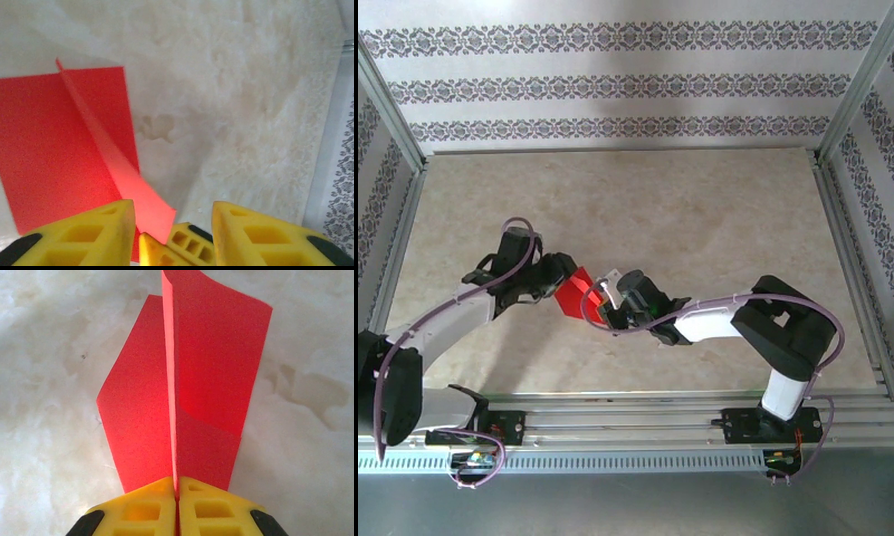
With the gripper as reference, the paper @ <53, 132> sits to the left.
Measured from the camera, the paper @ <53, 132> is 15.4cm away.
